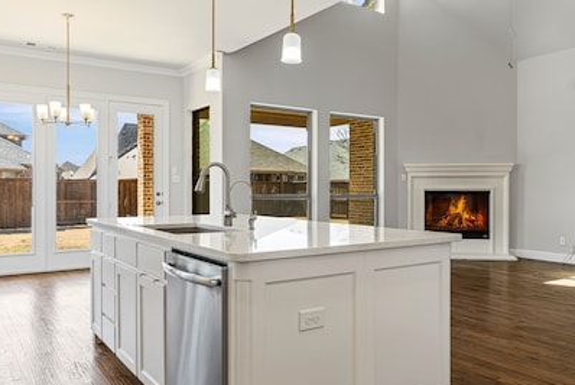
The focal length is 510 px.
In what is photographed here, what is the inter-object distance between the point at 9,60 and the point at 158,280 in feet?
16.8

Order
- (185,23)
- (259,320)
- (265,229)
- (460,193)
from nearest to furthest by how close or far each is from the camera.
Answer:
(259,320)
(265,229)
(185,23)
(460,193)

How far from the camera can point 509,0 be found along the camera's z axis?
265 inches

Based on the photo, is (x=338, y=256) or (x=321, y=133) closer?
(x=338, y=256)

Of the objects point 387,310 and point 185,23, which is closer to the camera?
point 387,310

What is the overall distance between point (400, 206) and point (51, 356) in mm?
5734

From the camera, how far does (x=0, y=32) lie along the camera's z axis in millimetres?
5754

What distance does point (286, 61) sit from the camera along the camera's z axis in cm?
287

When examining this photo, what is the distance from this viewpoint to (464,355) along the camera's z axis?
11.0 feet

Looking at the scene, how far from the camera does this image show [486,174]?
755 cm

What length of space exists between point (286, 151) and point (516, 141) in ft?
11.6

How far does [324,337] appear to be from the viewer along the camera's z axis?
79.5 inches

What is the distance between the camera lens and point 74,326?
4166mm

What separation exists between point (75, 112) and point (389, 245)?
5.72 metres

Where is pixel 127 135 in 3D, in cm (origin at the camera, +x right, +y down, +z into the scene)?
(-218, -78, 711)

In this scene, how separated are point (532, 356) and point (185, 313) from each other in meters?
2.39

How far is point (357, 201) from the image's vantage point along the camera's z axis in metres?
7.78

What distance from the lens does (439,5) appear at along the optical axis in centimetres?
770

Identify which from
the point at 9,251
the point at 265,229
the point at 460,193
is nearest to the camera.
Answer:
the point at 265,229

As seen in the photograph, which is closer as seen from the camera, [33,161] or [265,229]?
[265,229]

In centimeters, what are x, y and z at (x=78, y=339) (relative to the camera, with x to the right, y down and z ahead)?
(-153, 108, 382)

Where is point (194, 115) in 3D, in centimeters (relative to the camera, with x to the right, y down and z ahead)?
(-134, -112, 745)

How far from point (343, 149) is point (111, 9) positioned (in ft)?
12.6
